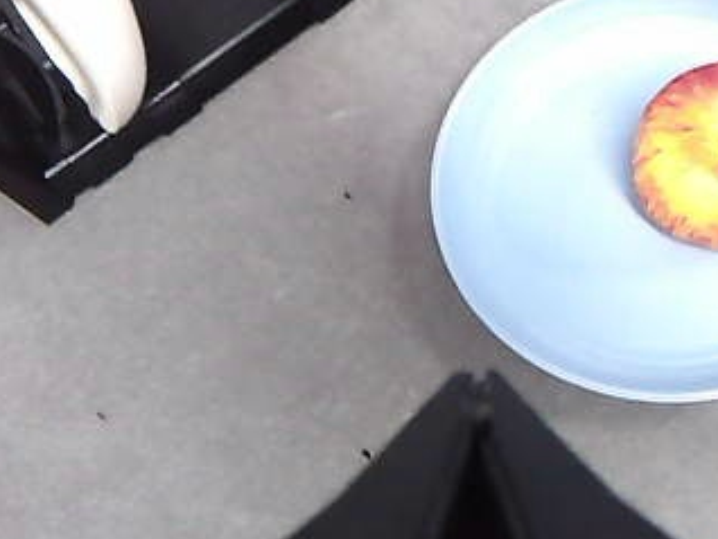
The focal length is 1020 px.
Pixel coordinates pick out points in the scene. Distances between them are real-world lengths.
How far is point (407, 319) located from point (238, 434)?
0.286 ft

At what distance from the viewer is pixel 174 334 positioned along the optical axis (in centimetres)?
48.0

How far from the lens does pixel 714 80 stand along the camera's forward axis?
1.278 ft

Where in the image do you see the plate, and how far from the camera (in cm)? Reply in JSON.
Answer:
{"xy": [549, 217], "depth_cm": 44.4}

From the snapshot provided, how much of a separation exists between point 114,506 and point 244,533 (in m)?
0.060

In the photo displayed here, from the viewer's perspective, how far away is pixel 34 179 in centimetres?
49.7

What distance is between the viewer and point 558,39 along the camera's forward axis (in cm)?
46.3

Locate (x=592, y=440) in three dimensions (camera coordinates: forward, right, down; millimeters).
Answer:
(411, 94, 69)

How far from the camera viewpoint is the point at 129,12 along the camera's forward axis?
413mm

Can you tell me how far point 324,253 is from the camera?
47.4 cm

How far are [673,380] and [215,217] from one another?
0.226m

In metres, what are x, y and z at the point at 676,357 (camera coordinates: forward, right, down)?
(0.407, 0.128, 0.036)

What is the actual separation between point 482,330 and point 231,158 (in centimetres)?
15.5

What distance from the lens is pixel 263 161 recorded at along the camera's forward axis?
0.502 m

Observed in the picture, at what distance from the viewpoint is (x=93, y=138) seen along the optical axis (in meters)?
0.503

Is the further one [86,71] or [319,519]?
[86,71]

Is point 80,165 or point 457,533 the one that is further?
point 80,165

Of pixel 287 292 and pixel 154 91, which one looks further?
pixel 154 91
